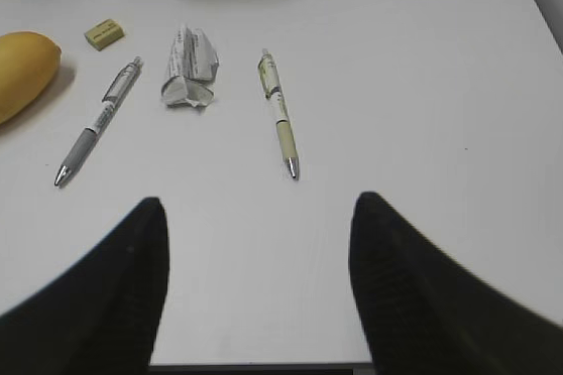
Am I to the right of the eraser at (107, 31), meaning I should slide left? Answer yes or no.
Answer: yes
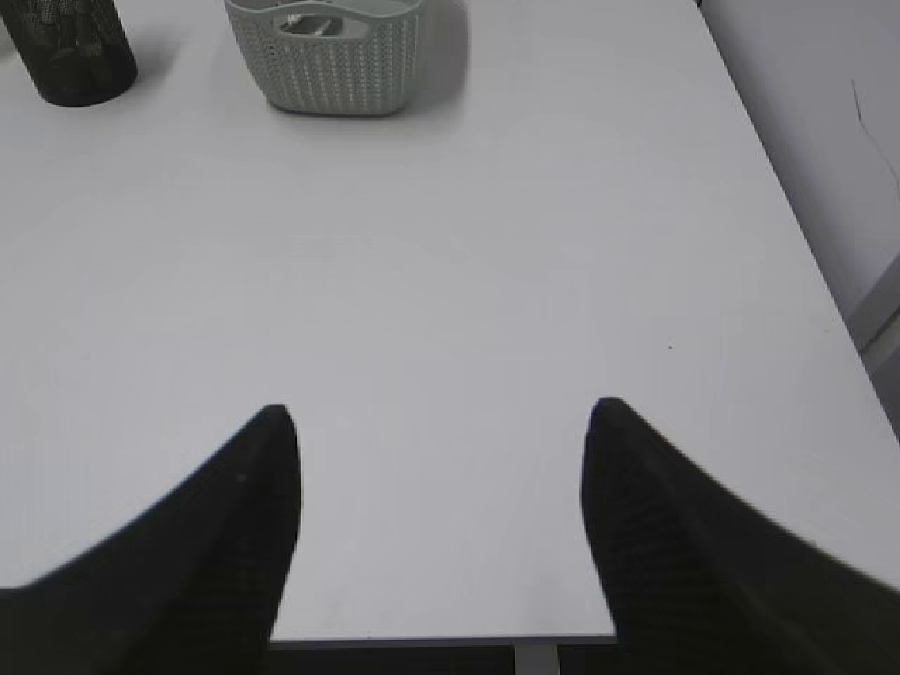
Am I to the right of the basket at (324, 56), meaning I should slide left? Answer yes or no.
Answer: yes
